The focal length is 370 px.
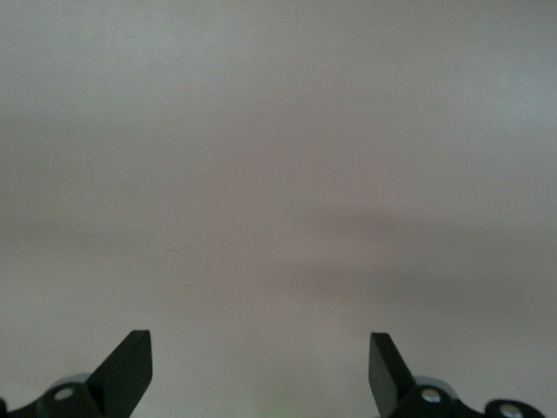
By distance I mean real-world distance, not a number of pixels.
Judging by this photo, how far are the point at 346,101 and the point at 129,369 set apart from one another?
1.385 feet

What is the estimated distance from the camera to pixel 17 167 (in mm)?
511

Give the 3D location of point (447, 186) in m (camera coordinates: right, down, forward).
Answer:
(0.228, -0.031, 0.493)

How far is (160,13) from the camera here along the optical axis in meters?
0.459

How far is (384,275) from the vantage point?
0.525 metres

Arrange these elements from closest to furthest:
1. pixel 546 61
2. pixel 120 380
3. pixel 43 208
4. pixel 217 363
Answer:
pixel 120 380
pixel 546 61
pixel 43 208
pixel 217 363

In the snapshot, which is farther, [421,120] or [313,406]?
[313,406]

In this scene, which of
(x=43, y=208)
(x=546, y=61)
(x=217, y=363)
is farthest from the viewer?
(x=217, y=363)

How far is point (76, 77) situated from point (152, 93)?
0.100 m

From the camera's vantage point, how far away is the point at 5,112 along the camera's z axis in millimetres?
493

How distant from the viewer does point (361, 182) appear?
499 mm

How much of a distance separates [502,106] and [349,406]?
493mm

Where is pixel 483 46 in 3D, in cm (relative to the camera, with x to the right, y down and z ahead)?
(26.0, -20.6, 45.6)

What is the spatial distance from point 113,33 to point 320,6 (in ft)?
0.856

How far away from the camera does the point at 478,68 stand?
1.517 feet

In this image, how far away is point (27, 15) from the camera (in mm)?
463

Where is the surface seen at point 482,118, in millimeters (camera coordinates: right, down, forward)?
(267, -119, 474)

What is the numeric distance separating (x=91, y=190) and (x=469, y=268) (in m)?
0.540

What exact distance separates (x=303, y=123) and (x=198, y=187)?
0.166m

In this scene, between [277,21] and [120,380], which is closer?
[120,380]

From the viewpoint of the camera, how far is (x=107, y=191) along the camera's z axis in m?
0.515

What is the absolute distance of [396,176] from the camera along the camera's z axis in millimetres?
494

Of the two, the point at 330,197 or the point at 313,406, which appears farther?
the point at 313,406
